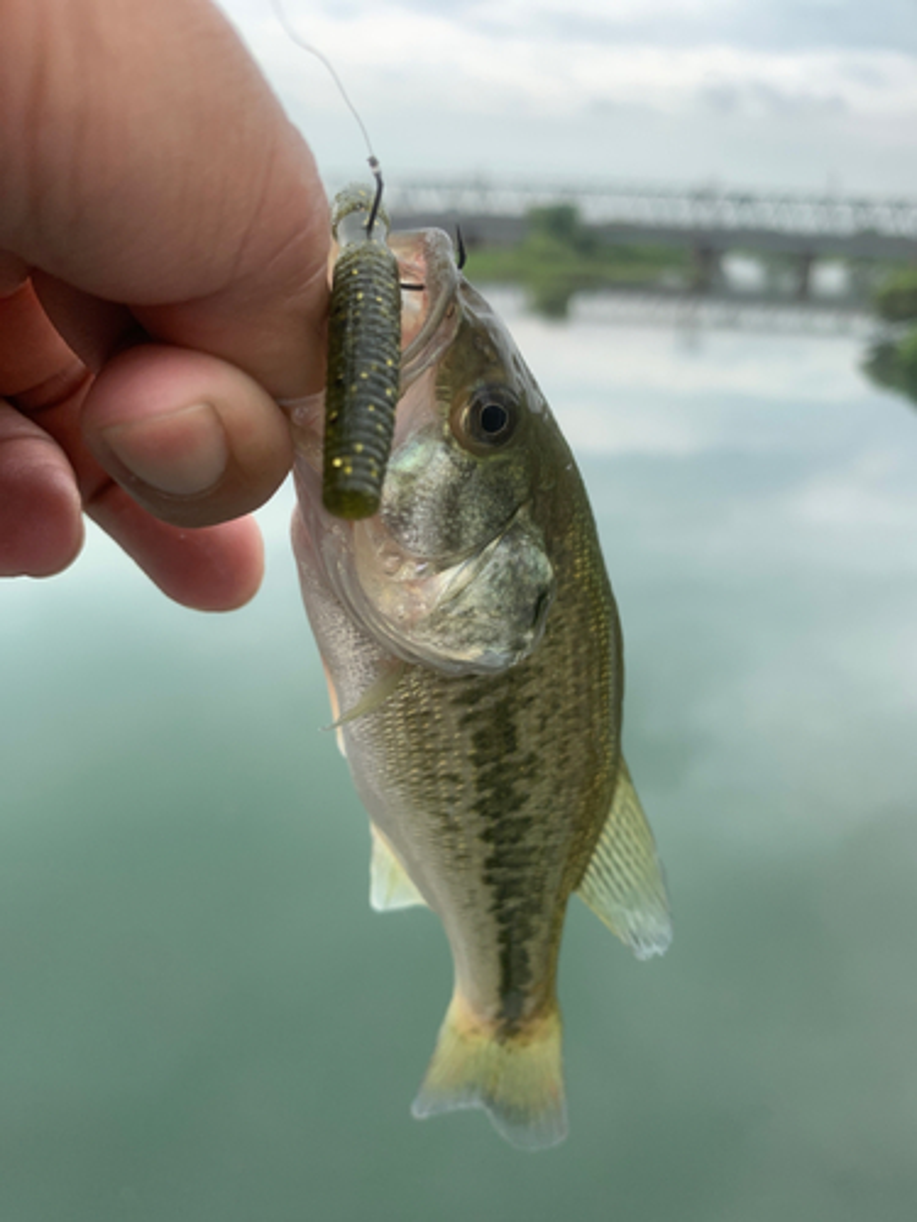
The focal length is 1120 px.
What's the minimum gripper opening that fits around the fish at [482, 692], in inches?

1.8 inches

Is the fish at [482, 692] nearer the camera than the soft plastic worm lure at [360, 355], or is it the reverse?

the soft plastic worm lure

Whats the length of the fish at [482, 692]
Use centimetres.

14.5 centimetres

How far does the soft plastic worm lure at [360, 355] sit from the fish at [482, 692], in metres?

0.067 metres

